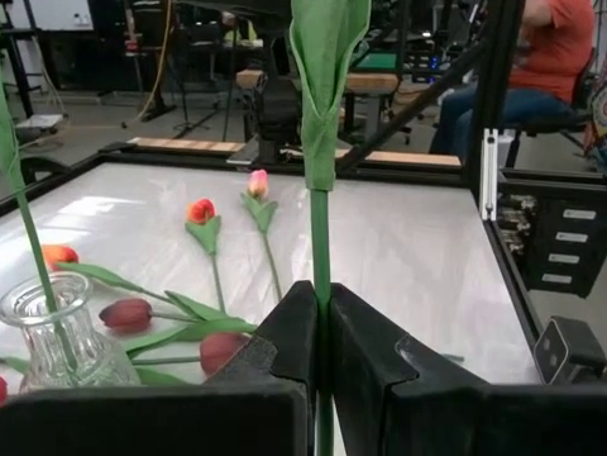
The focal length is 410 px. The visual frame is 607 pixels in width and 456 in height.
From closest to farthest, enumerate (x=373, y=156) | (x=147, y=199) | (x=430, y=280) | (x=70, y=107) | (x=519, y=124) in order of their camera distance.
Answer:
(x=430, y=280) → (x=147, y=199) → (x=373, y=156) → (x=519, y=124) → (x=70, y=107)

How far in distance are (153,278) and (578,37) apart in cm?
237.4

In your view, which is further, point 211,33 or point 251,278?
point 211,33

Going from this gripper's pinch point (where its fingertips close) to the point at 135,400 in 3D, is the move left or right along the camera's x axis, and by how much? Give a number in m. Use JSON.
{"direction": "left", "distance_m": 0.019}

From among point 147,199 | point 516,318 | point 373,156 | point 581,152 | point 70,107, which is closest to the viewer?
point 516,318

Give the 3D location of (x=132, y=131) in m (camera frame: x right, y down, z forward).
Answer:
(-1.702, -0.960, 3.977)

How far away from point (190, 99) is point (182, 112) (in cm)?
43.9

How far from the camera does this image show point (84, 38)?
4.723 meters

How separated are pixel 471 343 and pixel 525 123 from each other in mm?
2119

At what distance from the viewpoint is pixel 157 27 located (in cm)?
405.5

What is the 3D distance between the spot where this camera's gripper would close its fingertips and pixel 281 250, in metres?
0.426

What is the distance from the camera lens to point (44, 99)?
4.743 meters

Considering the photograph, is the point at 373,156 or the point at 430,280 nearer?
the point at 430,280

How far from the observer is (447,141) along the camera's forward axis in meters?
2.225

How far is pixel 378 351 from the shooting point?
0.227 feet

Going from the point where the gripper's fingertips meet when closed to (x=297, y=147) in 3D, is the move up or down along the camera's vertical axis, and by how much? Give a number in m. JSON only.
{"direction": "up", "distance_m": 0.172}

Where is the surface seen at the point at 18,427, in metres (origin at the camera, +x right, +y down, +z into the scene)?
(-0.025, 0.018, 0.035)

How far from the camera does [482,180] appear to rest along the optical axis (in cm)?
65.5

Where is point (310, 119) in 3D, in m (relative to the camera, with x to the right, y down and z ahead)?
(0.001, -0.025, 0.095)

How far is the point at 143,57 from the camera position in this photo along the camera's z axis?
4.534 meters

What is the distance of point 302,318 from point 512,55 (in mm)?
679

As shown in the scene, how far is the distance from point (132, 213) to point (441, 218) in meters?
0.473

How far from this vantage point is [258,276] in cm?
48.0

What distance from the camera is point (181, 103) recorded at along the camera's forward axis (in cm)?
477.2

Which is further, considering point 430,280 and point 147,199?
point 147,199

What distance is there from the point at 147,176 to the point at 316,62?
739 millimetres

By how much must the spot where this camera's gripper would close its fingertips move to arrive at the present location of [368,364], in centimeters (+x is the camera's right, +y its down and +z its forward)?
(0.6, 0.2, -4.3)
